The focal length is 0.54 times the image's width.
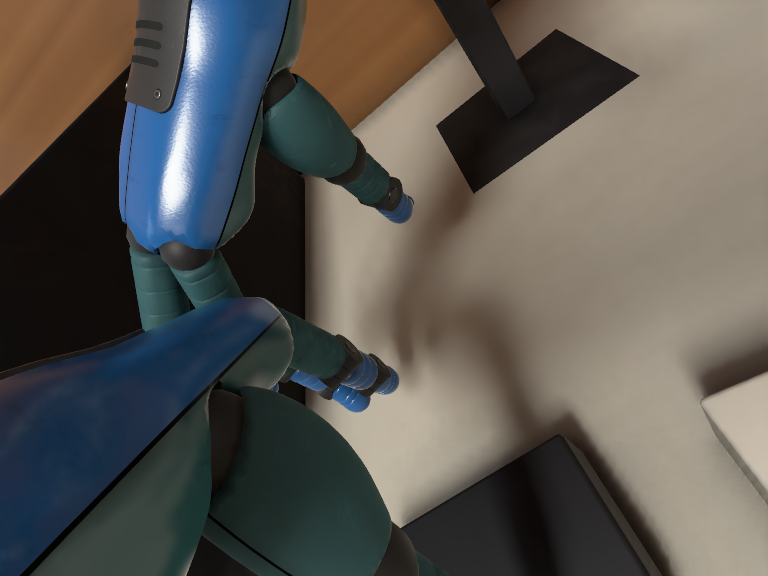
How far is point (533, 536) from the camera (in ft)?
0.496

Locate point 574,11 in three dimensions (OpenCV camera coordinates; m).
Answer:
(0.162, -0.235, 0.359)

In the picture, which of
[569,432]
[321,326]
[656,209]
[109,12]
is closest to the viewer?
[569,432]

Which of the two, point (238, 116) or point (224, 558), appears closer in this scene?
point (238, 116)

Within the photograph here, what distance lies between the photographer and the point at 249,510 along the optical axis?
0.245 feet

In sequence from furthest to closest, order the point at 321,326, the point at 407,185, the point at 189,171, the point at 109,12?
the point at 109,12 → the point at 407,185 → the point at 321,326 → the point at 189,171

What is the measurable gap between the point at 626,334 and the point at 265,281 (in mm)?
267

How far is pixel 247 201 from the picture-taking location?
0.141m

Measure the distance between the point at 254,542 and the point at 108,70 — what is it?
54.7cm

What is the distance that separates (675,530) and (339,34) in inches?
19.83

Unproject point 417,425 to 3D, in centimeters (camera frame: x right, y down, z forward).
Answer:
(1.9, 7.8, 23.9)

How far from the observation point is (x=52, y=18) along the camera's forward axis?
1.378 feet

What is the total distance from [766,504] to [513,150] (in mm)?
248

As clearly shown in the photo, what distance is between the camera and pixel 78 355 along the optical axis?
0.255 feet

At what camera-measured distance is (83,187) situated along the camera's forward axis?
10.07 inches

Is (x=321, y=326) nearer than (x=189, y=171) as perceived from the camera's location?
No

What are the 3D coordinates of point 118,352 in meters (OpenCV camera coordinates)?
(-0.047, 0.011, 0.075)

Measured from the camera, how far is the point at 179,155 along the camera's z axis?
0.126 meters

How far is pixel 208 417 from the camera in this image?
7.6 cm

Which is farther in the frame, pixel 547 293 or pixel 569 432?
pixel 547 293

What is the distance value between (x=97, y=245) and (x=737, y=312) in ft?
1.036

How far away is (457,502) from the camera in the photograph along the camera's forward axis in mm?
175

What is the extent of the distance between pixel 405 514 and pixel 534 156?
24.1cm
